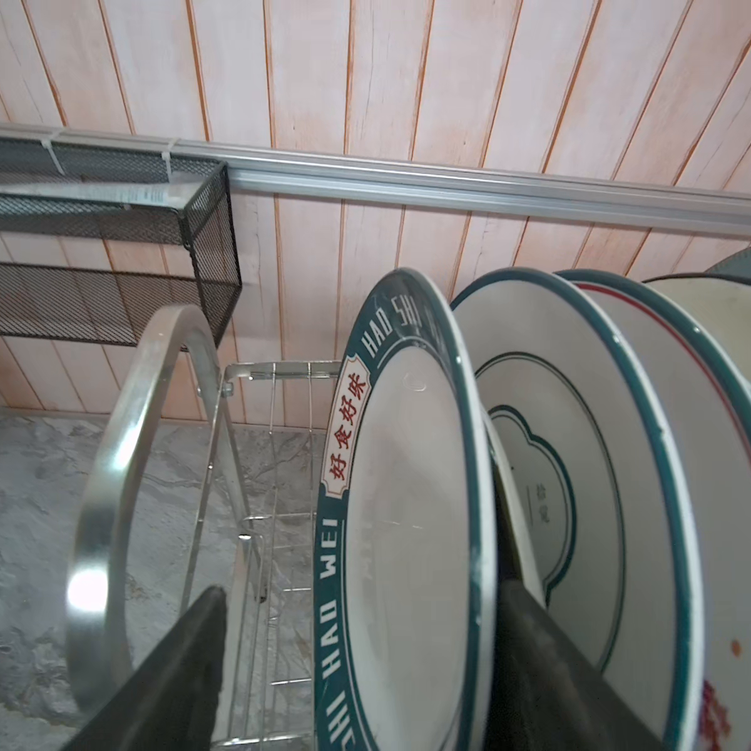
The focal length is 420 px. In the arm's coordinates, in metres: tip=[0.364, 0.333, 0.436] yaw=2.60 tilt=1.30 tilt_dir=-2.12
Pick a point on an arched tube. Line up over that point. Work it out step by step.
Arched tube: pixel (115, 467)
Spot straight below the gripper: (345, 734)
Offset right in the picture ≈ -0.077 m
Offset up in the picture ≈ 0.044 m
Picture right, in the arm's axes = (cos(yaw), sin(yaw)) = (cos(2.60), sin(2.60)) = (-0.857, 0.516)
Picture up, in the arm's axes = (-sin(yaw), cos(yaw)) = (-0.516, -0.857)
Move = offset right × picture right + offset up × picture up = -0.077 × (-0.857, 0.516) + 0.044 × (-0.516, -0.857) = (0.043, -0.077) m
New position = tip + move = (0.364, 0.333) + (0.043, -0.077) = (0.407, 0.256) m
Distance to move = √(0.043² + (-0.077)²) = 0.088 m
Lined up before moving (within 0.02 m)? 0.088 ≥ 0.02, so no
